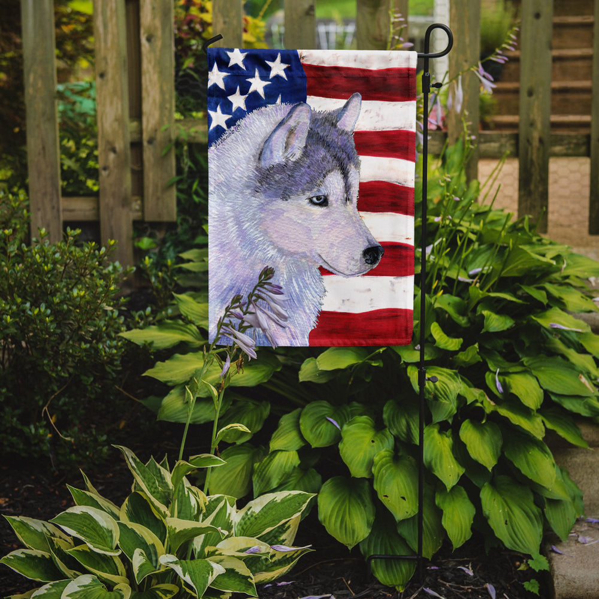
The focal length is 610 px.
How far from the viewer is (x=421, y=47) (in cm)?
734

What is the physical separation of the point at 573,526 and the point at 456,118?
229 cm

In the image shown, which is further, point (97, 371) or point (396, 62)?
point (97, 371)

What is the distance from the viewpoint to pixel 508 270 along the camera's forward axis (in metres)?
2.53

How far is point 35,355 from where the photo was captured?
7.79 ft

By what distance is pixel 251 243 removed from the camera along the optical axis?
2.03 metres

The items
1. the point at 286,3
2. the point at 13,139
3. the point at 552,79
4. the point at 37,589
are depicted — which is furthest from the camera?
the point at 552,79

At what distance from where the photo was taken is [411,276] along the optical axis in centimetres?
208

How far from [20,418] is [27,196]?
6.15 ft

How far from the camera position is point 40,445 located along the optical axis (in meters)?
2.45

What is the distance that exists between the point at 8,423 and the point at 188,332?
30.7 inches

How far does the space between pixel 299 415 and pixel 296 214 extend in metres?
0.75

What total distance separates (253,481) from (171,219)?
6.49 ft

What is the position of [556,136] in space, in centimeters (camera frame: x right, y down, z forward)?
(156, -99, 372)

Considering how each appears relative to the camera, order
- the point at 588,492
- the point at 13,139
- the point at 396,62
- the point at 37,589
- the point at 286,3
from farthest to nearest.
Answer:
1. the point at 13,139
2. the point at 286,3
3. the point at 588,492
4. the point at 396,62
5. the point at 37,589

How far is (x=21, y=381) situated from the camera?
2.54 metres

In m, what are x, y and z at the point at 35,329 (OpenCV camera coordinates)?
(-1.01, 0.12, 2.33)

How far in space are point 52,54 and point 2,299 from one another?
70.7 inches

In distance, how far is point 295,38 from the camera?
3.39 meters

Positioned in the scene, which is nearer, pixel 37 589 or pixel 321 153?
pixel 37 589

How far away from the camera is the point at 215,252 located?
2.01m

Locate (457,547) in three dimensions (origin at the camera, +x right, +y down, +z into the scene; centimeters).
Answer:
(55, 86, 212)

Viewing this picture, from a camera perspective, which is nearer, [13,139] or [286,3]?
[286,3]
